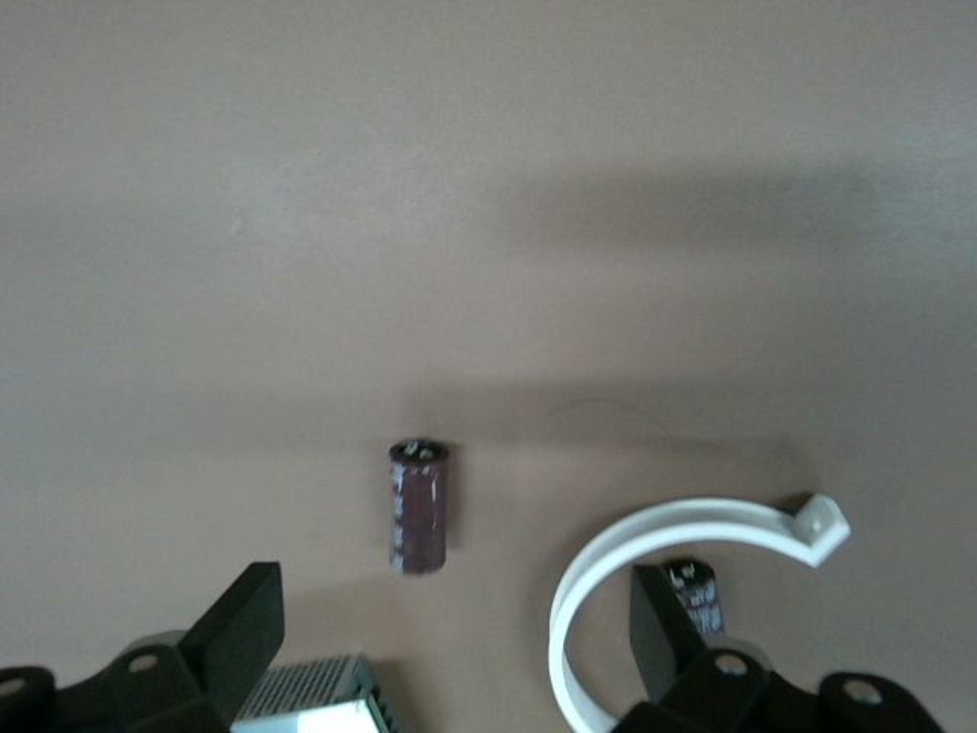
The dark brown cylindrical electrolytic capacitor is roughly 1.0 in across.
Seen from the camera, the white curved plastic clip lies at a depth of 10.9 in.
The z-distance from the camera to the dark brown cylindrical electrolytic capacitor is 11.2 in.
